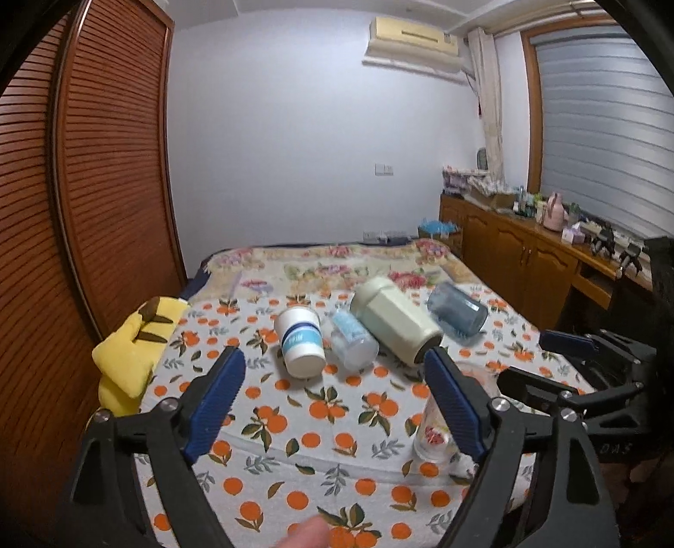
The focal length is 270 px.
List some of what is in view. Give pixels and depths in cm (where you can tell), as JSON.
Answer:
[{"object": "blue-grey cup", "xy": [457, 309], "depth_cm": 41.2}, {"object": "blue band", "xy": [300, 340]}, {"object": "cream tumbler", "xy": [394, 327], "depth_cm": 35.0}]

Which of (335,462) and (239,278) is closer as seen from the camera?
(335,462)

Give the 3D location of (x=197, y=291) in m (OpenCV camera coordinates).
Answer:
(-0.597, 0.071, 1.018)

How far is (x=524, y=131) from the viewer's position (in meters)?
1.523

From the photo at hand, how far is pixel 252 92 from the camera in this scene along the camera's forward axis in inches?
66.83

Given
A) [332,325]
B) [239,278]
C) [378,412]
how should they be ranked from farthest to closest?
[239,278]
[332,325]
[378,412]

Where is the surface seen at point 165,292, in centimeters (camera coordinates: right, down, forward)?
(-79.0, 8.2, 103.2)

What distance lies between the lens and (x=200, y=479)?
18.3 cm

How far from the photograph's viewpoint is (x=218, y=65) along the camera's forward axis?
1.516 m

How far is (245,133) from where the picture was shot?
1.840m

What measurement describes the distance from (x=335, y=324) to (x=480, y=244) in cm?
184.0

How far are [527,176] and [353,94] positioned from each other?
1584 mm

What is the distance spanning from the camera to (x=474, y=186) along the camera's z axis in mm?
1756

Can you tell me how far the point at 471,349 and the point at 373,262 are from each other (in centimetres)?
100.9

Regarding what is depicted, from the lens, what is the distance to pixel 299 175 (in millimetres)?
2080

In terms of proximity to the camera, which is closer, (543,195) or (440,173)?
(543,195)

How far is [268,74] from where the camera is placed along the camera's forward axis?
1649 millimetres

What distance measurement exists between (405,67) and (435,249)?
173.1 cm
